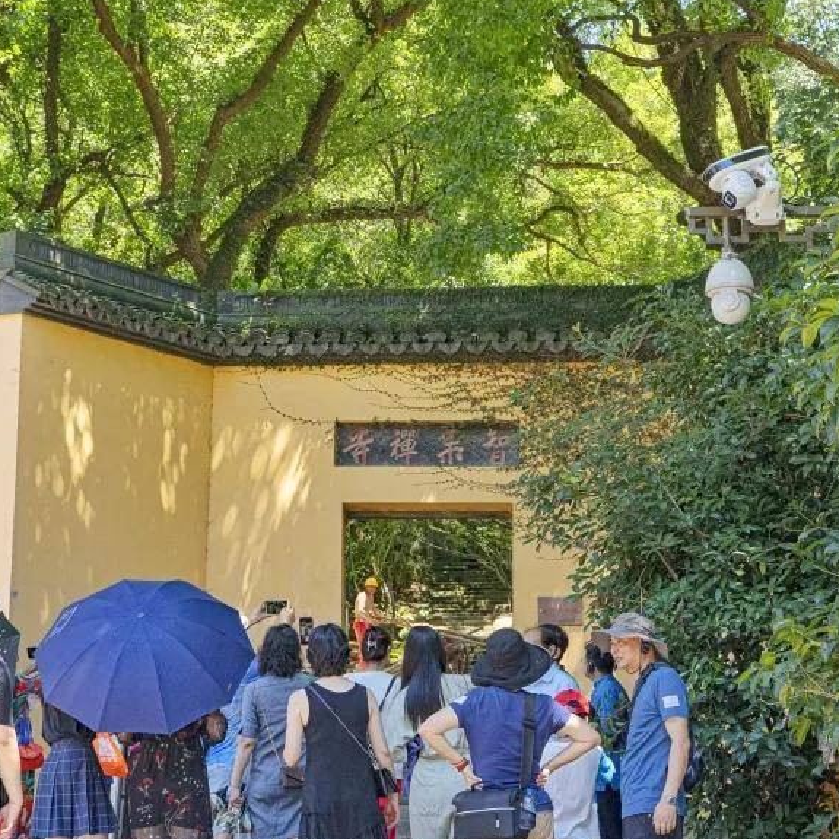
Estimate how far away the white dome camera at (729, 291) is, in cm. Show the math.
Edges: (733, 252), (723, 324)
Actual size ≈ 34.3 cm
Size in the image = √((733 - 723)² + (324 - 252)²) = 73 px
Focal length ≈ 1420 px
Depth = focal length · actual size / size in the image = 1420 · 34.3 / 73 = 667.2 cm
